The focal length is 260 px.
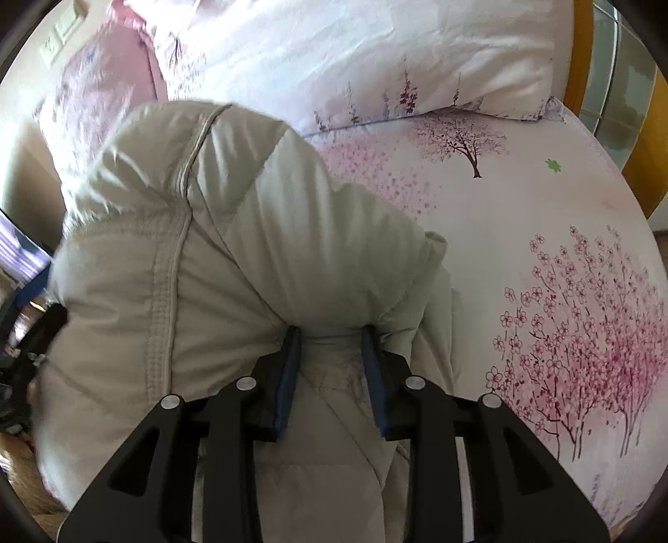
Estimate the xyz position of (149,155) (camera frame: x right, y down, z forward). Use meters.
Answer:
(-0.097, -0.062, 0.101)

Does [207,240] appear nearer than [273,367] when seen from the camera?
No

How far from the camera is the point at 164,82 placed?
26.3cm

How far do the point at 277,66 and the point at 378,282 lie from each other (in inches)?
10.15

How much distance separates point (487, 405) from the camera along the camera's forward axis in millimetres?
60

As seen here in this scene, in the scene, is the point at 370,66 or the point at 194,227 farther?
the point at 370,66

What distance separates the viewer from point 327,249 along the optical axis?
4.04 inches

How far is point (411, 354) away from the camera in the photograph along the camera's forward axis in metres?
0.113

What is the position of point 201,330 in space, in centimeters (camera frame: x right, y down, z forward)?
(-6.0, 2.6, 10.5)

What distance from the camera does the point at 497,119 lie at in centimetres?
24.1

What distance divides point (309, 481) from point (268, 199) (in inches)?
4.84

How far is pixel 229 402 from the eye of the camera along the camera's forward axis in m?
0.065

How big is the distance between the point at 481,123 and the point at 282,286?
0.315 m

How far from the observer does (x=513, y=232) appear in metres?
0.176

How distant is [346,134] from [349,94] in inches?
2.34

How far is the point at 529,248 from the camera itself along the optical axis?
0.164 metres

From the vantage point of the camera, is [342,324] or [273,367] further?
[342,324]
